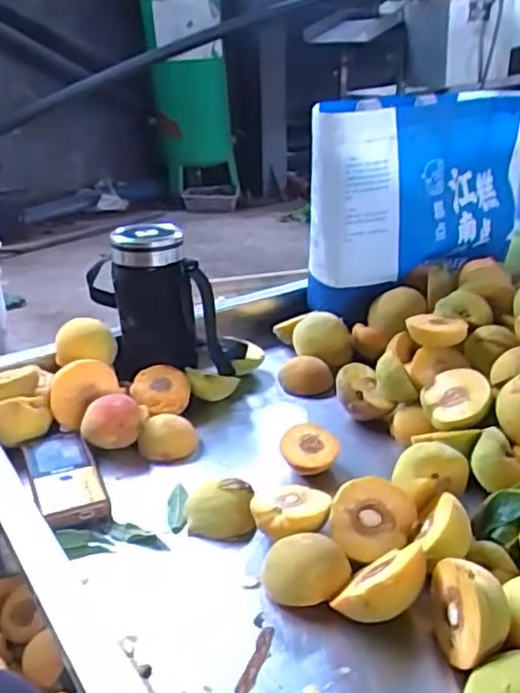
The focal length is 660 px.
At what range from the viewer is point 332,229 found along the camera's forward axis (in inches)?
31.30

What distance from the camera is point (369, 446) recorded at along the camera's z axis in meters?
0.642

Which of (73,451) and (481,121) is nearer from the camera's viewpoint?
(73,451)

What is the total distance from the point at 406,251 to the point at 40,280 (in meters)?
1.753

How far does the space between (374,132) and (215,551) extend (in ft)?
1.594

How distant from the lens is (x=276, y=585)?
449 millimetres

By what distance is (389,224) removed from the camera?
786 millimetres

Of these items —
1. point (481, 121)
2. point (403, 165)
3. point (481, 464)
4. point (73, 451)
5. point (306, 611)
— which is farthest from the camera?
point (481, 121)

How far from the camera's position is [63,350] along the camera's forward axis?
71.0cm

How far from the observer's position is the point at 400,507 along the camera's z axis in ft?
1.597

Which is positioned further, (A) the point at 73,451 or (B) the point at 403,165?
(B) the point at 403,165

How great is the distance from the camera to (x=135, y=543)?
51.8cm

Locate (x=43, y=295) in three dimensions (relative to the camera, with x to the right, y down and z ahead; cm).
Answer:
(-70.8, -16.6, 217.4)

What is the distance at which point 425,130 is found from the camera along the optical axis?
2.585 ft

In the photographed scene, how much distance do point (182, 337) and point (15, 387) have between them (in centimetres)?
17.9

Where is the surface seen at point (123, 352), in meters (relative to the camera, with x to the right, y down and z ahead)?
(-0.152, 0.007, 0.737)

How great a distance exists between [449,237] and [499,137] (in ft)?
0.557

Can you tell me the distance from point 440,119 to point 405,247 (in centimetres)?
15.8

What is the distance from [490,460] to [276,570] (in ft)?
0.703

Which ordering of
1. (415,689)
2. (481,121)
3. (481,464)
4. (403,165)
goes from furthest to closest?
(481,121) → (403,165) → (481,464) → (415,689)

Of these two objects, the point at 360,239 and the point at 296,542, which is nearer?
the point at 296,542

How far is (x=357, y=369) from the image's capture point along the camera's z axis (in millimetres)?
689

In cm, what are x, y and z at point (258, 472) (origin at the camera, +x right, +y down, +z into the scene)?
(-0.1, 13.9, 72.9)
